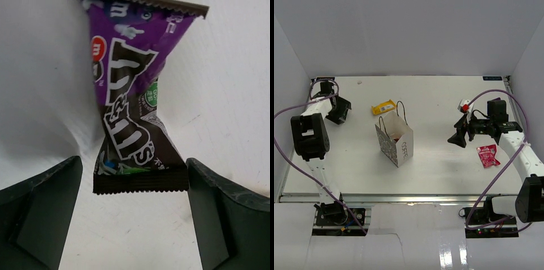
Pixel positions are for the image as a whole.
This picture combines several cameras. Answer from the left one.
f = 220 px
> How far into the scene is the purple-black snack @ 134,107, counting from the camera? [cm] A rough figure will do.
Depth: 11 cm.
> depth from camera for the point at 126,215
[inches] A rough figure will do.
About 8 in from the camera.
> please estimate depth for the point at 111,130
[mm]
115 mm.
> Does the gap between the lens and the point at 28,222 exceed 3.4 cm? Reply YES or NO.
YES
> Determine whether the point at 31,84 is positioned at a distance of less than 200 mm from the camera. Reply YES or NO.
YES
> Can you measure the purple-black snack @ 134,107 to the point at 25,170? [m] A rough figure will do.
About 0.09 m.
